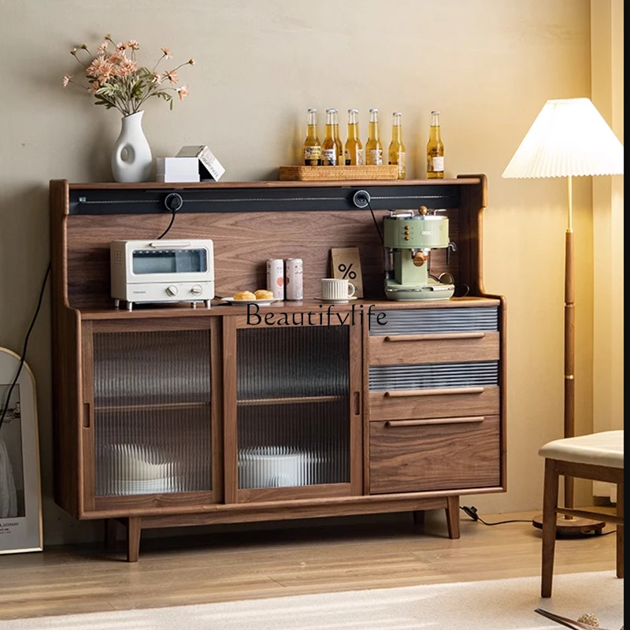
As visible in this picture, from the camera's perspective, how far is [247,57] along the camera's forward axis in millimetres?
4012

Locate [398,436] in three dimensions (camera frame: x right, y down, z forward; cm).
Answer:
(30, 43, 386)

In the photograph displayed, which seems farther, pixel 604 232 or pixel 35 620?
pixel 604 232

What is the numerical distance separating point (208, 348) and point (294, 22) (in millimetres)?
1295

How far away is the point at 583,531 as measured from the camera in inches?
157

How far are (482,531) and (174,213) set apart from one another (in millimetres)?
1662

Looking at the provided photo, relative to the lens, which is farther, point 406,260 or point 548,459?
point 406,260

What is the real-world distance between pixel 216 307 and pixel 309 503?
0.76 m

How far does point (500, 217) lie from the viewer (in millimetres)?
4316

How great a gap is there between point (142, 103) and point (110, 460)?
1292mm

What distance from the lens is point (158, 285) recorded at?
3680mm

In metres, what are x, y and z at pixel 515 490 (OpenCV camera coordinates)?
(0.82, 0.71, 4.40)

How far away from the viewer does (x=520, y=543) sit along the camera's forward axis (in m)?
3.92

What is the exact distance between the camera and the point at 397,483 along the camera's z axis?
3.87 metres

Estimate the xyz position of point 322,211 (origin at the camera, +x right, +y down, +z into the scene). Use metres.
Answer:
(0.03, -0.39, 4.12)

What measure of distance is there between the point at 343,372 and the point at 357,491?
0.43 m

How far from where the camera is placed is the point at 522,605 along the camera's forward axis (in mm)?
3199

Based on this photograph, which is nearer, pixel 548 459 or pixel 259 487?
pixel 548 459

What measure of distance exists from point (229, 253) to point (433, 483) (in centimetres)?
113

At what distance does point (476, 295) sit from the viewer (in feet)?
13.5

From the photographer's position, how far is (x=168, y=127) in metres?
3.96
